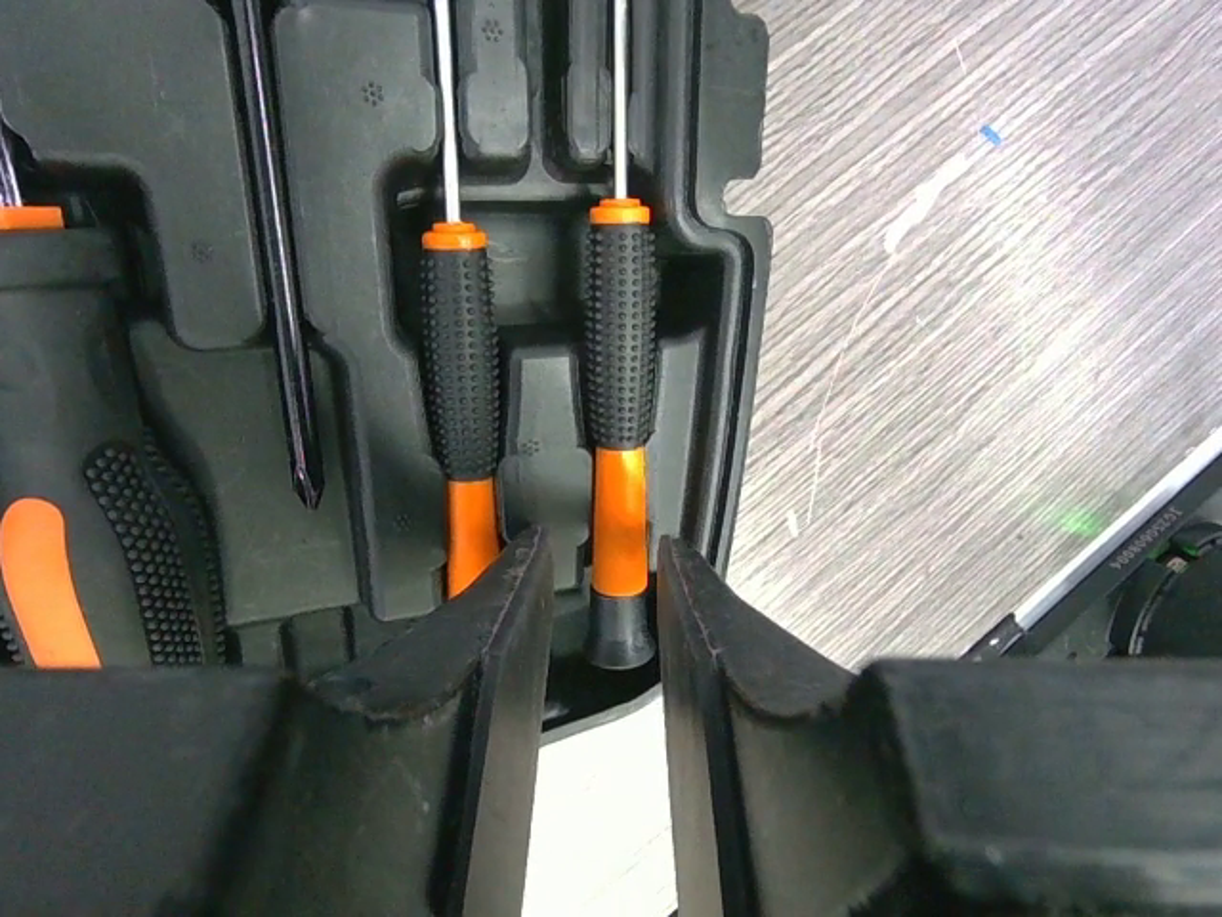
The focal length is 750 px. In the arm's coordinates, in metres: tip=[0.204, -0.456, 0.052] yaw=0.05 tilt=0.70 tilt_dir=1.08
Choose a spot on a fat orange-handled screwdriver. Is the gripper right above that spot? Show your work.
Fat orange-handled screwdriver: pixel (107, 581)
Going straight down, the gripper lands at: (598, 542)
Gap right in the picture ≈ -0.083 m
Gap up in the picture ≈ 0.009 m, after correcting for the viewing angle (in raw pixels, the point is below the landing spot)
Picture right, in the arm's axes = (cos(yaw), sin(yaw)) = (cos(0.05), sin(0.05)) = (0.999, 0.050)
Picture up, in the arm's axes = (-sin(yaw), cos(yaw)) = (-0.050, 0.999)
Move = gap right × picture right + gap up × picture up = -0.083 × (0.999, 0.050) + 0.009 × (-0.050, 0.999) = (-0.083, 0.005) m
New position = tip + move = (0.204, -0.456) + (-0.083, 0.005) = (0.121, -0.451) m
Length of the move = √((-0.083)² + 0.005²) = 0.083 m
Lined up (within 0.02 m)? 0.083 ≥ 0.02, so no
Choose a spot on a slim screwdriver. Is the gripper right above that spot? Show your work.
Slim screwdriver: pixel (461, 329)
Going straight down, the gripper lands at: (598, 542)
Gap right in the picture ≈ -0.026 m
Gap up in the picture ≈ 0.044 m
Picture right, in the arm's axes = (cos(yaw), sin(yaw)) = (cos(0.05), sin(0.05)) = (0.999, 0.050)
Picture up, in the arm's axes = (-sin(yaw), cos(yaw)) = (-0.050, 0.999)
Move = gap right × picture right + gap up × picture up = -0.026 × (0.999, 0.050) + 0.044 × (-0.050, 0.999) = (-0.028, 0.043) m
New position = tip + move = (0.204, -0.456) + (-0.028, 0.043) = (0.176, -0.413) m
Length of the move = √((-0.028)² + 0.043²) = 0.051 m
Lined up (within 0.02 m)? 0.051 ≥ 0.02, so no
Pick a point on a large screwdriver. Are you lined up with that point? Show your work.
Large screwdriver: pixel (621, 348)
Going straight down, the gripper lands at: (598, 542)
Gap right in the picture ≈ 0.004 m
Gap up in the picture ≈ 0.040 m
Picture right, in the arm's axes = (cos(yaw), sin(yaw)) = (cos(0.05), sin(0.05)) = (0.999, 0.050)
Picture up, in the arm's axes = (-sin(yaw), cos(yaw)) = (-0.050, 0.999)
Move = gap right × picture right + gap up × picture up = 0.004 × (0.999, 0.050) + 0.040 × (-0.050, 0.999) = (0.002, 0.040) m
New position = tip + move = (0.204, -0.456) + (0.002, 0.040) = (0.206, -0.416) m
Length of the move = √(0.002² + 0.040²) = 0.040 m
Lined up (within 0.02 m)? 0.040 ≥ 0.02, so no
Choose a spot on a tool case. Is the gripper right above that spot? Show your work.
Tool case: pixel (125, 104)
Going straight down, the gripper lands at: (598, 542)
Gap right in the picture ≈ -0.071 m
Gap up in the picture ≈ 0.078 m
Picture right, in the arm's axes = (cos(yaw), sin(yaw)) = (cos(0.05), sin(0.05)) = (0.999, 0.050)
Picture up, in the arm's axes = (-sin(yaw), cos(yaw)) = (-0.050, 0.999)
Move = gap right × picture right + gap up × picture up = -0.071 × (0.999, 0.050) + 0.078 × (-0.050, 0.999) = (-0.075, 0.074) m
New position = tip + move = (0.204, -0.456) + (-0.075, 0.074) = (0.129, -0.382) m
Length of the move = √((-0.075)² + 0.074²) = 0.105 m
Lined up (within 0.02 m)? 0.105 ≥ 0.02, so no
